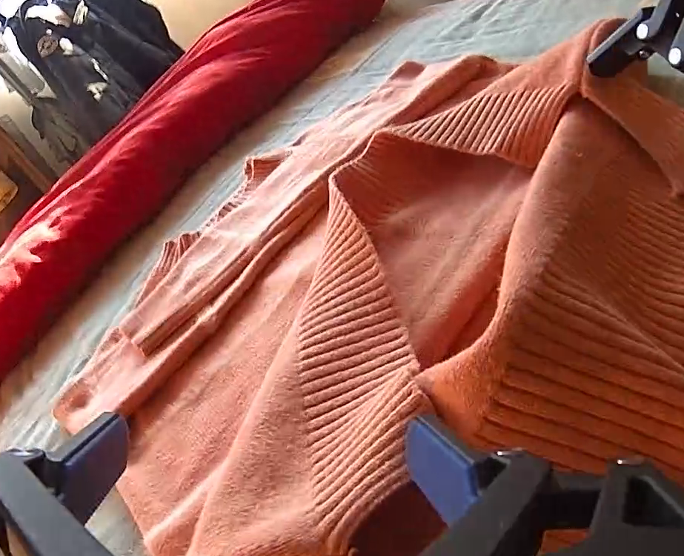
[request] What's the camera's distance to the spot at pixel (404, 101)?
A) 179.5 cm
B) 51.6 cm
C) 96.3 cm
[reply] B) 51.6 cm
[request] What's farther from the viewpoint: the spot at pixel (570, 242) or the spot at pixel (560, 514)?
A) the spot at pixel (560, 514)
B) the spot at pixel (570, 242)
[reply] B) the spot at pixel (570, 242)
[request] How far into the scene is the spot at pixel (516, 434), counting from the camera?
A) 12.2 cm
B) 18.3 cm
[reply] B) 18.3 cm
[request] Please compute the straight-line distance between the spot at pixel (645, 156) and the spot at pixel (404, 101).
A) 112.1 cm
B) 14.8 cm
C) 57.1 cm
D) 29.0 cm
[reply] D) 29.0 cm
